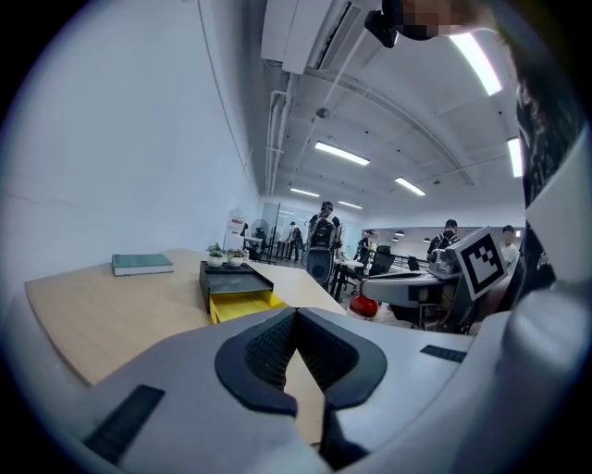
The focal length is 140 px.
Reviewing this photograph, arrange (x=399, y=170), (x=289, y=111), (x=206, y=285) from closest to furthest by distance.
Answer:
(x=206, y=285), (x=289, y=111), (x=399, y=170)

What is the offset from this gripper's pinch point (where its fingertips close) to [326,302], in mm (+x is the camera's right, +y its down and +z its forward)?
(128, 229, 453)

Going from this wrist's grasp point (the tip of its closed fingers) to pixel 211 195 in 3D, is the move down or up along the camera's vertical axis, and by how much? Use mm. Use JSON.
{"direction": "up", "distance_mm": 533}

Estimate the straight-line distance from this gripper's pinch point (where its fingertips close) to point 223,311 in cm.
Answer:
34.3

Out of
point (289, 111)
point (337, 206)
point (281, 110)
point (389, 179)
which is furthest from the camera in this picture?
point (337, 206)

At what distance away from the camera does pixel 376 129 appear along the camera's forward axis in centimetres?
248.3

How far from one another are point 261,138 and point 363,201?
4.818 meters

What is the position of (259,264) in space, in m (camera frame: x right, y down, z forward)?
(-0.266, 0.202, 1.003)

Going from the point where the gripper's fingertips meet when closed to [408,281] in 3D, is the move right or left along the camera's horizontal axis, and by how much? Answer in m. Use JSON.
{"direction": "right", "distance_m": 0.125}

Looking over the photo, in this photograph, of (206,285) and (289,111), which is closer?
(206,285)

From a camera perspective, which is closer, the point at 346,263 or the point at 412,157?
the point at 346,263

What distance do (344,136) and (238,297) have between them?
13.432 ft

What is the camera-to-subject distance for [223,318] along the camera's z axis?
30.9 centimetres

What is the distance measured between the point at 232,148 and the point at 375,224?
5822mm

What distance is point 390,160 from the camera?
3.376m

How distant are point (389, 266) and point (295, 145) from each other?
4.173 meters

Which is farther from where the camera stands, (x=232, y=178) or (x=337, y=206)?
(x=337, y=206)

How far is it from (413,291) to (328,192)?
6.269m

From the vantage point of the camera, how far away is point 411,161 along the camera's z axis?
10.092ft

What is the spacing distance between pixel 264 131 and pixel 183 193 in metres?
3.186

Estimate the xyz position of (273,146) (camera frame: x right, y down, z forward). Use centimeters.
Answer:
(-48.3, -197.4, 272.2)

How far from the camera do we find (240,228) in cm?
240.8

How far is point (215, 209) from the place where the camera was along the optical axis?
167.2cm

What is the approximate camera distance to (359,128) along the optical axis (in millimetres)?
2630

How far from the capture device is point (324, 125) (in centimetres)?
282.3

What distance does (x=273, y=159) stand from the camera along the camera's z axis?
3351 millimetres

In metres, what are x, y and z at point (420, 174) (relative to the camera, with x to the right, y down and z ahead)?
(4.072, -2.042, 3.427)
